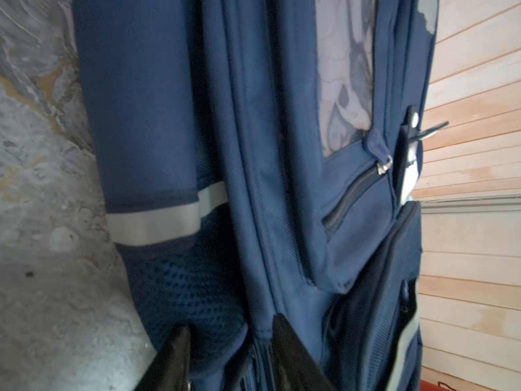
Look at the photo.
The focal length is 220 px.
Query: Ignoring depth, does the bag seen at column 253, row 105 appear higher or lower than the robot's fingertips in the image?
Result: higher
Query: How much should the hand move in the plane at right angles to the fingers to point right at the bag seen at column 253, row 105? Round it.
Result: 0.01 metres to the right; 0.08 metres up
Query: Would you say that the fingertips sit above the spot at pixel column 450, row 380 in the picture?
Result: yes
